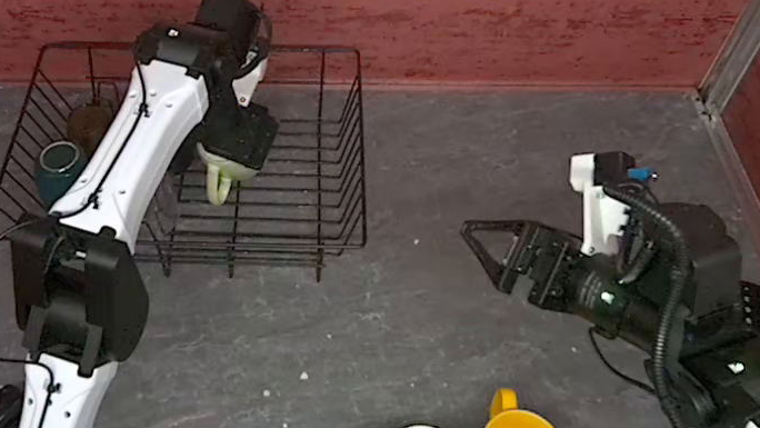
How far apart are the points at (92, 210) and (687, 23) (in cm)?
95.5
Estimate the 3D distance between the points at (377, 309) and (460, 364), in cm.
11.9
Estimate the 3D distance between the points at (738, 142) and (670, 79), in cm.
14.1
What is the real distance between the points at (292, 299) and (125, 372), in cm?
22.0
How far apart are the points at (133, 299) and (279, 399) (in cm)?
33.3
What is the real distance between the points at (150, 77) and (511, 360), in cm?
55.3
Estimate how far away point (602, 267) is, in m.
0.67
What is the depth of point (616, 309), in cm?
65.0
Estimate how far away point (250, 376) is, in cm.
94.1
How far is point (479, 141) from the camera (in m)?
1.18
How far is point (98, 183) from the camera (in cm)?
64.7
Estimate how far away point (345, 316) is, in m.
1.00
